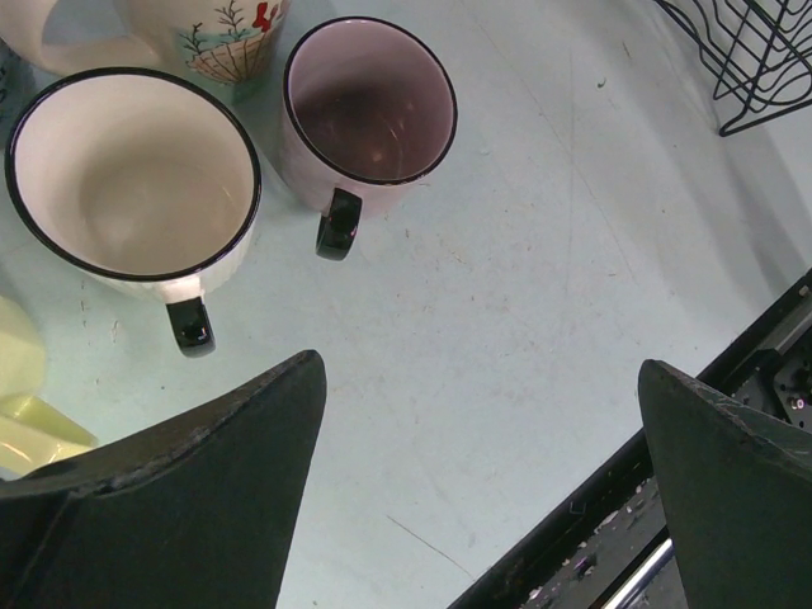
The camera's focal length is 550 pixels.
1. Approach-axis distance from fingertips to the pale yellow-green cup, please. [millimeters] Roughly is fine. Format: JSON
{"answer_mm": 6}
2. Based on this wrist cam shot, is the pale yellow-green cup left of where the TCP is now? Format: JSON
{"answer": true}
